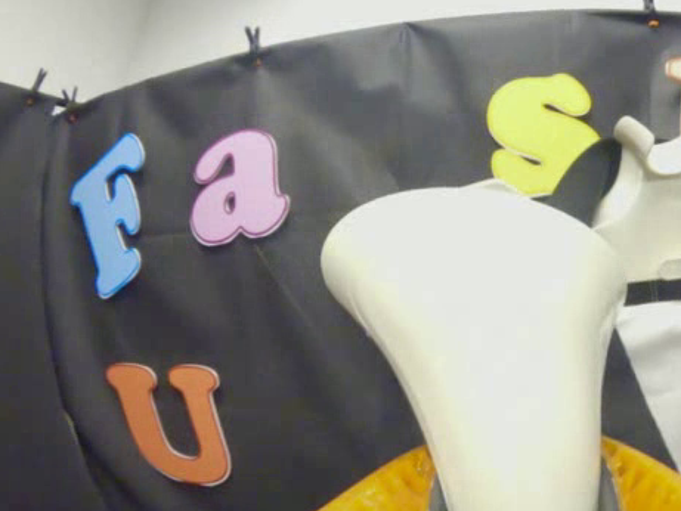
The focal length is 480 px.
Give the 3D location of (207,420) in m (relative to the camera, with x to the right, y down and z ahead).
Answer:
(-0.230, 0.281, 0.708)

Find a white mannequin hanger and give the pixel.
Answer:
[671,214]

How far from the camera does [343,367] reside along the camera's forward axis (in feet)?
2.058

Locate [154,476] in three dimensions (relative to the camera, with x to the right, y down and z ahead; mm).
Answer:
(-384, 430, 753)

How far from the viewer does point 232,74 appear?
0.618 m

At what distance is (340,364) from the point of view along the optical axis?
62.9 cm

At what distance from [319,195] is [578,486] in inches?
22.17

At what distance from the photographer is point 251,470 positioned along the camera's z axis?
0.678 metres

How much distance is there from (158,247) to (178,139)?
0.190 m

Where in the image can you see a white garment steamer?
(495, 362)

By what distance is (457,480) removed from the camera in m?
0.101

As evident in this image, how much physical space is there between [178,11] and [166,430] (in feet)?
2.589

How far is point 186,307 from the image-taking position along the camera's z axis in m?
0.725

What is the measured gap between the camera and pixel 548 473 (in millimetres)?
94

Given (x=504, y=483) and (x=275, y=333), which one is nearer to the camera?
(x=504, y=483)

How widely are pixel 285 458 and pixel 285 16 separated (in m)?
0.738

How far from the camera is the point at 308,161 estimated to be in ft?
2.061

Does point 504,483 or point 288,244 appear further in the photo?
point 288,244
